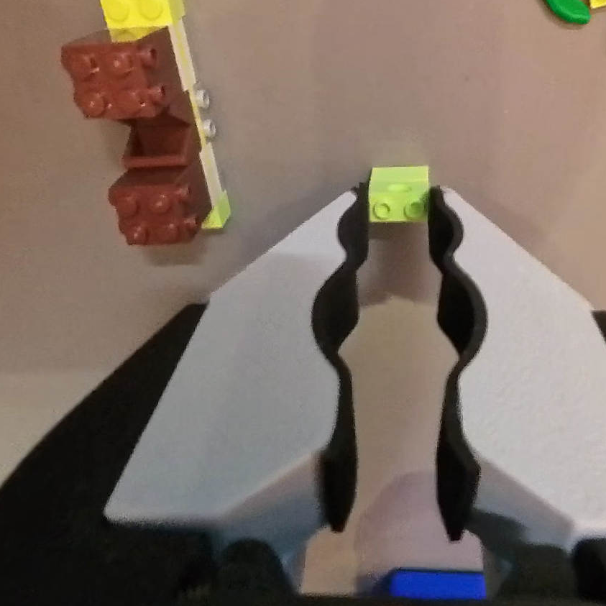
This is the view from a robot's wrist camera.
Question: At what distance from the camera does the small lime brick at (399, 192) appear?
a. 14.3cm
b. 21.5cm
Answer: a

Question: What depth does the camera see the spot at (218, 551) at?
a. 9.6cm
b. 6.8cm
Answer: b

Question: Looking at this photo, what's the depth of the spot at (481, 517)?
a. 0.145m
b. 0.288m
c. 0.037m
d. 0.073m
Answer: d

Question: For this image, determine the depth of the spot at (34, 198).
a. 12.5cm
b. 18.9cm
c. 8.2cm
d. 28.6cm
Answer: b

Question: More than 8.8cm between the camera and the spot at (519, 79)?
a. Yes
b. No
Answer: a

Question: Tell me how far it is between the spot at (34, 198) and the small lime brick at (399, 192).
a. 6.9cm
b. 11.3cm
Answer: b

